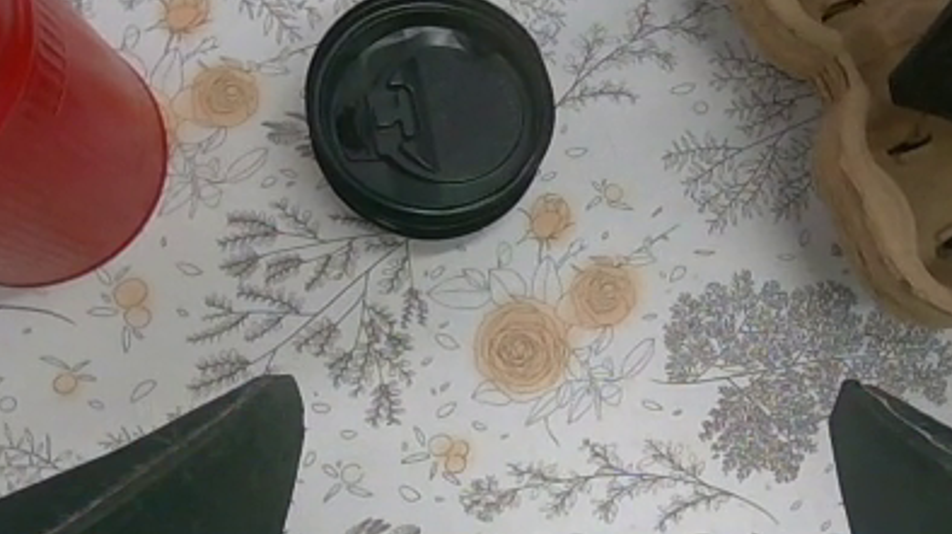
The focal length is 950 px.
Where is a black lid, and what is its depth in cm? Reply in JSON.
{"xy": [431, 105], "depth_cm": 36.5}
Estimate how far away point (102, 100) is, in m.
0.310
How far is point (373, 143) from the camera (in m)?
0.360
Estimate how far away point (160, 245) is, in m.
0.380
